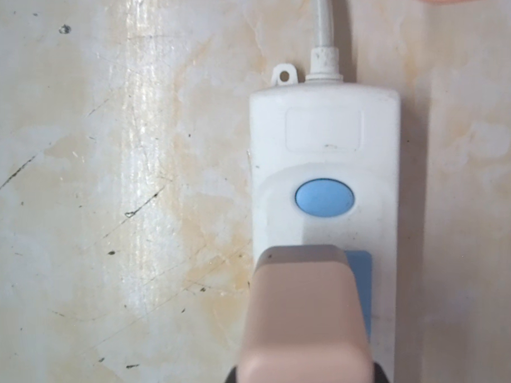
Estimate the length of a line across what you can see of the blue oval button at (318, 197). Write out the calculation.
True size: about 2.0 cm
Edge pixels: (295, 197), (354, 197)
Size in the image = 354 - 295 = 59 px
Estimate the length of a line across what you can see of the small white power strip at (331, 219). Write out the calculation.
True size: about 5.0 cm
Edge pixels: (252, 218), (396, 221)
Size in the image = sqrt((396 - 252)^2 + (221 - 218)^2) = 144 px
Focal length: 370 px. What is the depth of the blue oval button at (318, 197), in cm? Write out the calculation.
Depth = focal length * true size / size in the image = 370 * 2.0 / 59 = 12.5 cm
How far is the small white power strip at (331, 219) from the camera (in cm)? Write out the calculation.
Depth = focal length * true size / size in the image = 370 * 5.0 / 144 = 12.8 cm
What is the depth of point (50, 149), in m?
0.160
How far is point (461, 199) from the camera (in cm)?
15.4
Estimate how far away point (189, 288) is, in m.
0.165
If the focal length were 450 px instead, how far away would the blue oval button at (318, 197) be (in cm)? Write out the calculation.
Depth = focal length * true size / size in the image = 450 * 2.0 / 59 = 15.3 cm
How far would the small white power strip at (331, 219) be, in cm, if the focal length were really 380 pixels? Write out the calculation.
Depth = focal length * true size / size in the image = 380 * 5.0 / 144 = 13.2 cm
